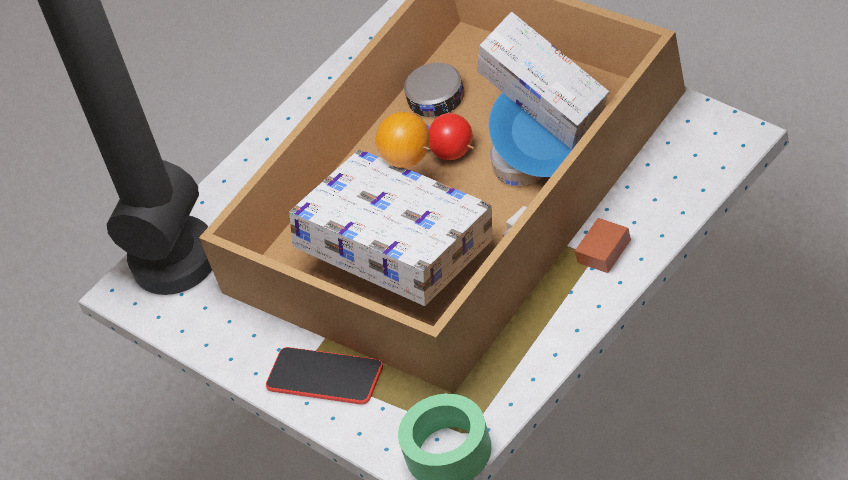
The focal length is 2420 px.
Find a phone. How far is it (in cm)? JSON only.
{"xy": [324, 375], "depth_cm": 323.7}
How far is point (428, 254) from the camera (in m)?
3.20
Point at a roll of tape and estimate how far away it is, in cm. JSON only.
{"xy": [435, 420], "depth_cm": 313.2}
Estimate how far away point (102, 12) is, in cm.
306.8
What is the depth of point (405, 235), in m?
3.23
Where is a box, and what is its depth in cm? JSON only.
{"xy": [541, 80], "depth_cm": 329.4}
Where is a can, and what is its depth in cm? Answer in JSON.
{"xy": [434, 89], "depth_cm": 350.8}
